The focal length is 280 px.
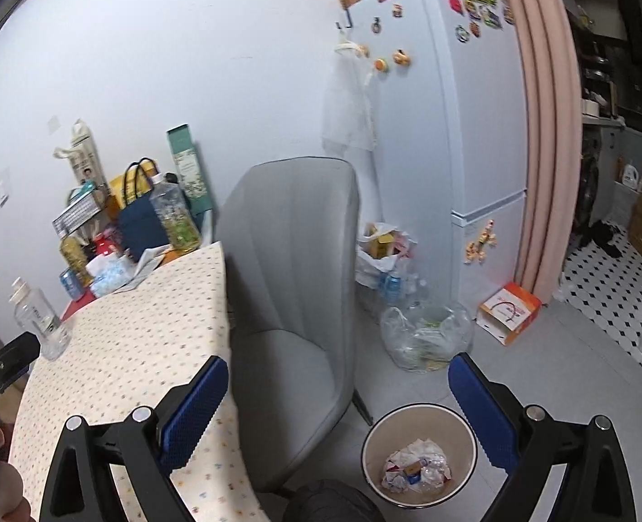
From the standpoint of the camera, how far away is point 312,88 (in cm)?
99.9

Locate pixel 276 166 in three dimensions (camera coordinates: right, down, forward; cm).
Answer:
(-11.5, -24.0, 67.5)

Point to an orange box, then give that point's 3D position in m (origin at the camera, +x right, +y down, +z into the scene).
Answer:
(510,312), at (0.826, 0.218, 1.003)

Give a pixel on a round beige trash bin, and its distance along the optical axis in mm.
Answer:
[464,437], 454 mm

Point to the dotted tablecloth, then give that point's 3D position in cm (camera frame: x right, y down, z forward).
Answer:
(147, 328), at (-34.6, 12.7, 46.3)

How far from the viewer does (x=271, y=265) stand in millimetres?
724

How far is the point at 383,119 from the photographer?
98.0 cm

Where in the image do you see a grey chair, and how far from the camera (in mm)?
[292,283], 705 mm

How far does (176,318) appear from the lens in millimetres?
468

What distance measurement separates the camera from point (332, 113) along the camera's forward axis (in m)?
1.053

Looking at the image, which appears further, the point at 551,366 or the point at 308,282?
the point at 551,366

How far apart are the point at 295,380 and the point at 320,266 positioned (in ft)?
1.001

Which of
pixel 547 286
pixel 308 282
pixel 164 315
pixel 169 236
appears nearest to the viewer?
pixel 164 315

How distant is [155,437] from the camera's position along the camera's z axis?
0.197 ft

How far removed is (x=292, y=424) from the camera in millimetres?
545

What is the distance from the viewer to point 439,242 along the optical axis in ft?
3.277

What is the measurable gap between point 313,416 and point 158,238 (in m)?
0.655

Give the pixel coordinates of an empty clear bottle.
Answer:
(40, 324)

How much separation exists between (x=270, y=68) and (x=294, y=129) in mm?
288

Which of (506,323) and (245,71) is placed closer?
(245,71)

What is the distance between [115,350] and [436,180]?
1.029 meters

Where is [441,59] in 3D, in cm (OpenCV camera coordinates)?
(33.0, -58.4, 59.0)
